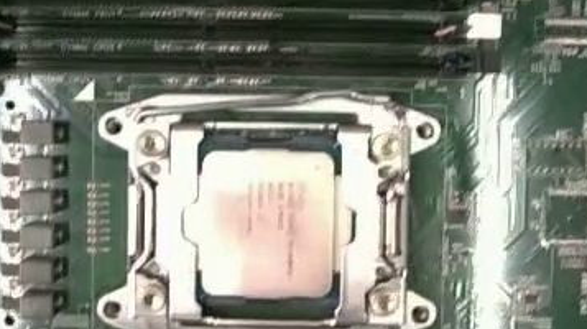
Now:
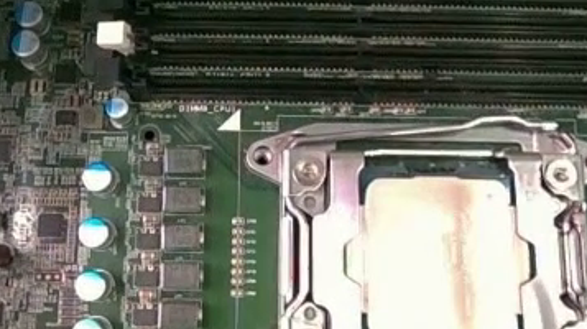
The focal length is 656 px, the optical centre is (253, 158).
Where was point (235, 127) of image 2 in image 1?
[90, 97]
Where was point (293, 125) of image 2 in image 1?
[143, 96]
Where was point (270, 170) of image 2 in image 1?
[120, 139]
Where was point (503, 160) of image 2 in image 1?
[335, 133]
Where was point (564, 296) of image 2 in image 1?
[381, 257]
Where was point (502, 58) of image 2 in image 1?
[344, 30]
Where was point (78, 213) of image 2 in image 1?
out of view
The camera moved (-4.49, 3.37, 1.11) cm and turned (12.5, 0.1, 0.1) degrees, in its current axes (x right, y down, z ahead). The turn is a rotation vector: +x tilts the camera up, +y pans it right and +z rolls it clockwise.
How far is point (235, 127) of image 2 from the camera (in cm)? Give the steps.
Same point in image 1: (90, 97)
Lens distortion: small
Without the rotation = (90, 97) rotated by (-12.5, -0.1, -0.1) degrees = (88, 241)
Shift in x = 88 - 235 = -147 px
Pixels from centre = 88 - 253 = -165 px
Depth = (focal length * move right - pixels from centre * move ahead) / shift = (656 * (-4.49) - (-165) * 1.11) / (-147) = (-2945.44 - (-183.15)) / (-147) = -2762.29 / (-147) = 18.8 cm
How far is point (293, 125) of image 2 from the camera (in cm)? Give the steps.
Same point in image 1: (143, 96)
Lens distortion: small
Without the rotation = (143, 96) rotated by (-12.5, -0.1, -0.1) degrees = (141, 240)
Shift in x = 141 - 293 = -152 px
Pixels from centre = 141 - 253 = -112 px
Depth = (focal length * move right - pixels from centre * move ahead) / shift = (656 * (-4.49) - (-112) * 1.11) / (-152) = (-2945.44 - (-124.32)) / (-152) = -2821.12 / (-152) = 18.6 cm
